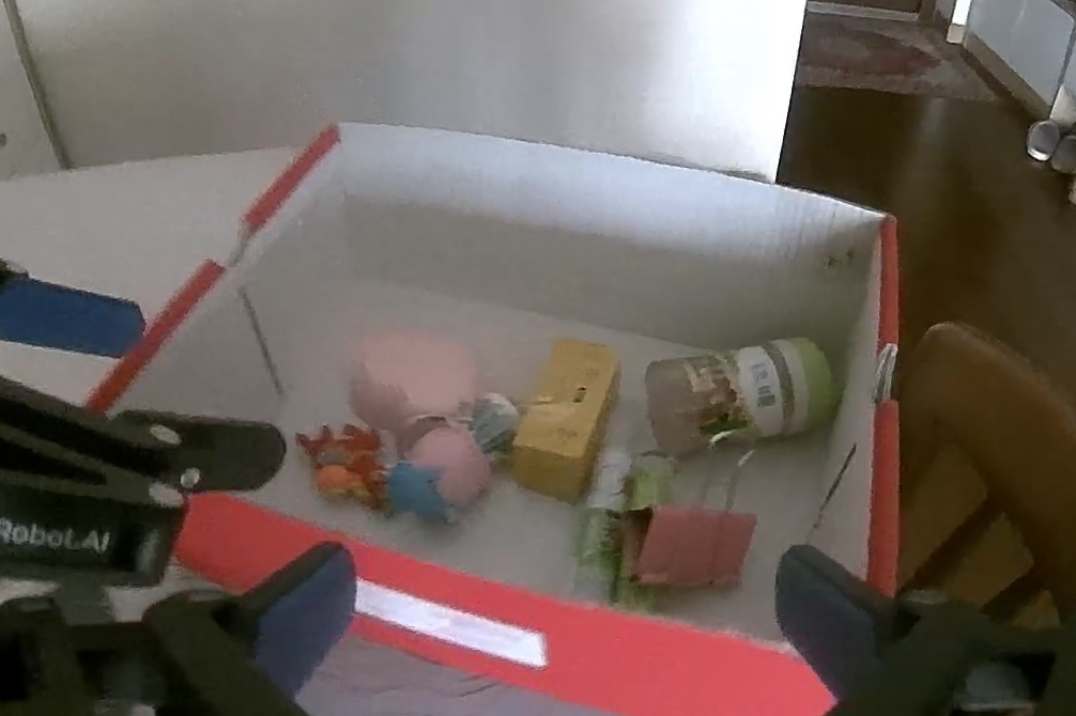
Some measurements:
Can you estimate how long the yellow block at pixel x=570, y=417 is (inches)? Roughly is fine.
Roughly 3 inches.

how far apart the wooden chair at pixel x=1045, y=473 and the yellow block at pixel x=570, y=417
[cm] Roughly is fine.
Roughly 25 centimeters.

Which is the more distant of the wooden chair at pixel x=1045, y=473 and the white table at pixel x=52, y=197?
The white table.

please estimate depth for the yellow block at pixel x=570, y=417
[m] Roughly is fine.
Roughly 0.35 meters.

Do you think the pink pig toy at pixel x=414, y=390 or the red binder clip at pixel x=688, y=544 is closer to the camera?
The red binder clip.

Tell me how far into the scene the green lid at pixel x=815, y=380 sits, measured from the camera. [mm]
Roughly 351 millimeters.

